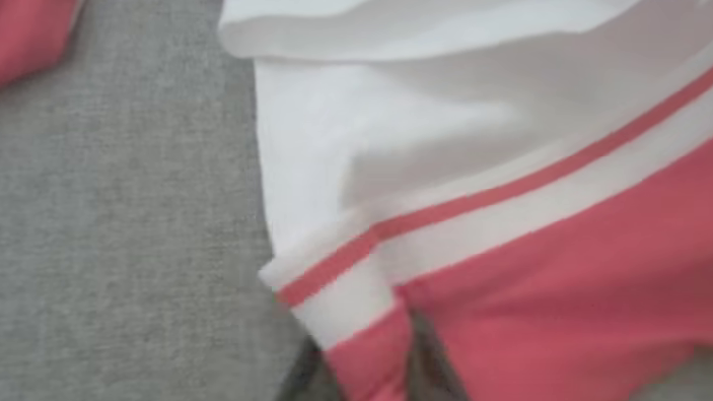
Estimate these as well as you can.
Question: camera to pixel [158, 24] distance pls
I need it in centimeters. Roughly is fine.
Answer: Approximately 14 cm.

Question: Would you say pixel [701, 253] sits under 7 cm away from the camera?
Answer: No

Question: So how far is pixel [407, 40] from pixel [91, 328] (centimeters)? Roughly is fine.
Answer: My estimate is 9 cm.

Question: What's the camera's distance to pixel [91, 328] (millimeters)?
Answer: It's 94 mm away.

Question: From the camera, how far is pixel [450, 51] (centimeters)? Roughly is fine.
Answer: Somewhere near 11 cm.

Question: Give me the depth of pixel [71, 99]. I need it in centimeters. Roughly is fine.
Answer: Approximately 12 cm.

